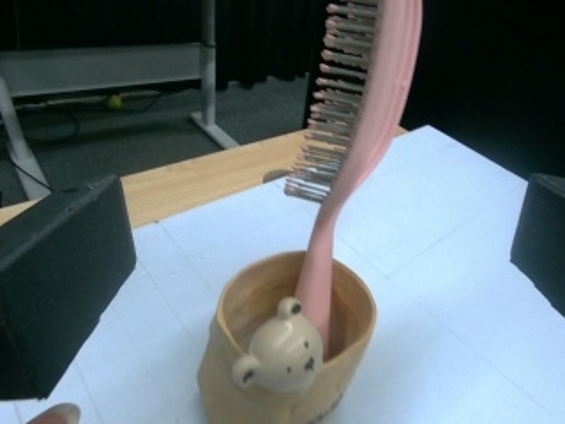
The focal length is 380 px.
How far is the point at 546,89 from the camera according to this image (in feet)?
3.078

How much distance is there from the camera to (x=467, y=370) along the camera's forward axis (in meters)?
0.248

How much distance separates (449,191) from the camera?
1.357ft

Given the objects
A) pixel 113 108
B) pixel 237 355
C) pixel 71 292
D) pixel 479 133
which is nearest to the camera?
pixel 71 292

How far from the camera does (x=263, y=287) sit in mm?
203

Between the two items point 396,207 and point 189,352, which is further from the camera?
point 396,207

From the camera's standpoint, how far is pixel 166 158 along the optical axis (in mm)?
1613

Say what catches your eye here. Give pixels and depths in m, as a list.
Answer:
- cup (286, 354): 0.133 m

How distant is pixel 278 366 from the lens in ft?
0.434

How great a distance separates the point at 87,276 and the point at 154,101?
2.108 m

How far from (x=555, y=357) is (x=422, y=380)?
10.9 centimetres

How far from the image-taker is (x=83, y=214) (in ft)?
0.237

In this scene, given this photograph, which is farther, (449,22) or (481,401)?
(449,22)

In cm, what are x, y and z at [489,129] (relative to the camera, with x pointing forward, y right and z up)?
(107.6, 60.3, 23.9)

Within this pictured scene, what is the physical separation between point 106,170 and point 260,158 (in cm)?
123.3

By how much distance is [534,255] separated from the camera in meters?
0.081

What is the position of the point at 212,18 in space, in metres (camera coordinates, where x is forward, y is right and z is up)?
(1.506, -0.271, 0.757)

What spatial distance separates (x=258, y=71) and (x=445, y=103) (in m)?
1.393
